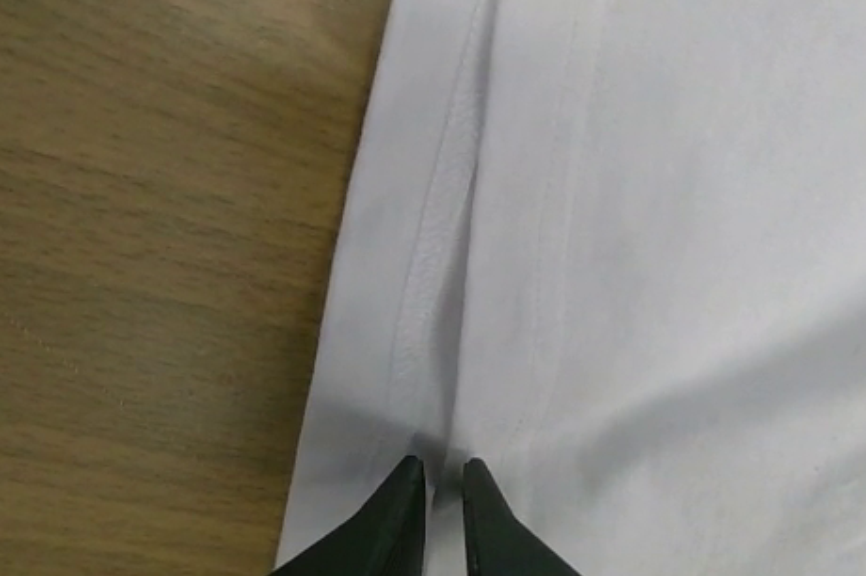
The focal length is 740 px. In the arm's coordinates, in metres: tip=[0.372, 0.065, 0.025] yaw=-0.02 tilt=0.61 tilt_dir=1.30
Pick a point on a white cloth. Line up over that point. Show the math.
White cloth: pixel (703, 251)
Spot straight below the gripper: (434, 457)
Offset right in the image ≈ 0.056 m
Offset up in the image ≈ 0.043 m
Image right, in the arm's axes = (cos(yaw), sin(yaw)) = (cos(-0.02), sin(-0.02)) = (1.000, -0.020)
Image up, in the arm's axes = (-sin(yaw), cos(yaw)) = (0.020, 1.000)
Move = offset right * image right + offset up * image up = 0.056 * (1.000, -0.020) + 0.043 * (0.020, 1.000) = (0.057, 0.042) m
Goal = tip + move = (0.372, 0.065) + (0.057, 0.042) = (0.429, 0.107) m
Distance to move = sqrt(0.057^2 + 0.042^2) = 0.071 m
Already lined up (within 0.02 m)? 0.071 >= 0.02, so no
